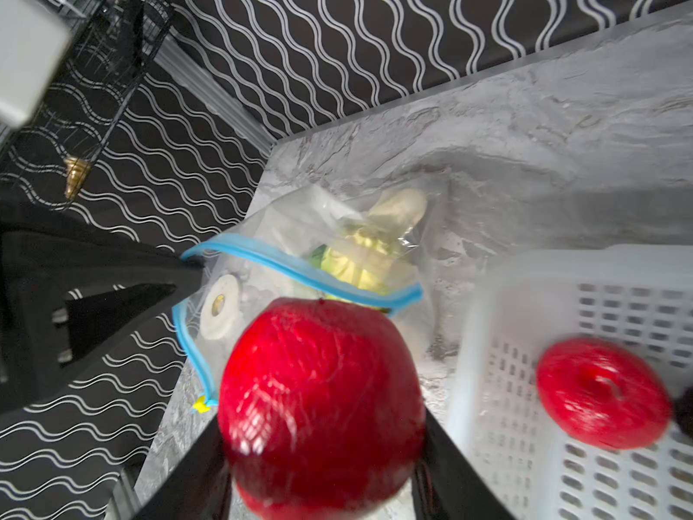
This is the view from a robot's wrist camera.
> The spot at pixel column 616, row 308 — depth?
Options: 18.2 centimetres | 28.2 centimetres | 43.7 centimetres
18.2 centimetres
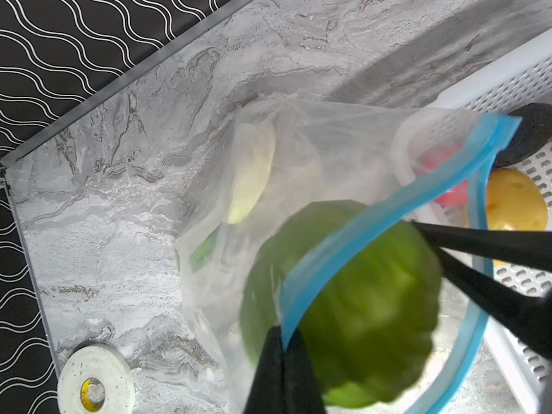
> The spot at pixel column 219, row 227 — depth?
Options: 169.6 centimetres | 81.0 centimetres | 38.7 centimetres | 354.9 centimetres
38.7 centimetres
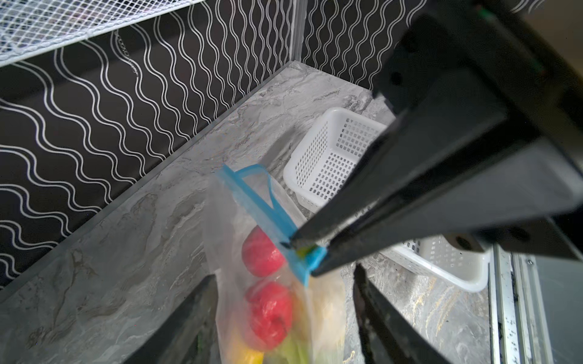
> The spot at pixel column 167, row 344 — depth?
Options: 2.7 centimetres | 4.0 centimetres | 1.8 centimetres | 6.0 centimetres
6.0 centimetres
